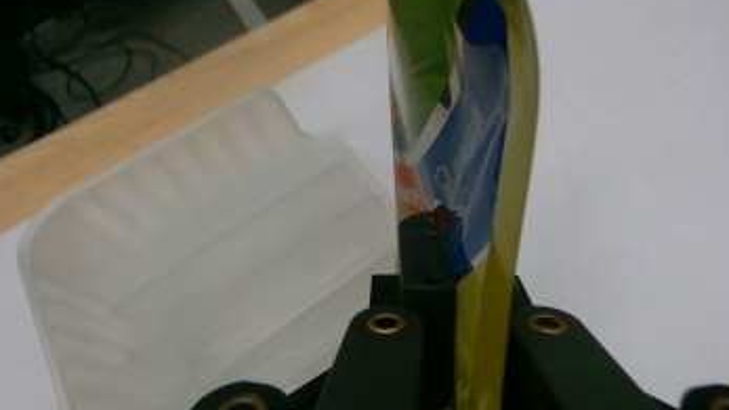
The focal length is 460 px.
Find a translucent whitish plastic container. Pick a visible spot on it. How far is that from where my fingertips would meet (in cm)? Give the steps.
Where the fingertips would meet: pixel (434, 255), depth ≈ 11.4 cm
Translucent whitish plastic container: pixel (200, 261), depth ≈ 24.8 cm
Ahead = object depth − fingertip depth = 24.8 − 11.4 = 13.4 cm
Right of the fingertips ≈ -11.5 cm
Down from the fingertips ≈ 1.2 cm
Distance = √(ahead² + right² + down²) = √(13.4² + (-11.5)² + 1.2²) = 17.7 cm
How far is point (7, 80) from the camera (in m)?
1.30
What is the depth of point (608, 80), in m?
0.30
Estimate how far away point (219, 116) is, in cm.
20.5
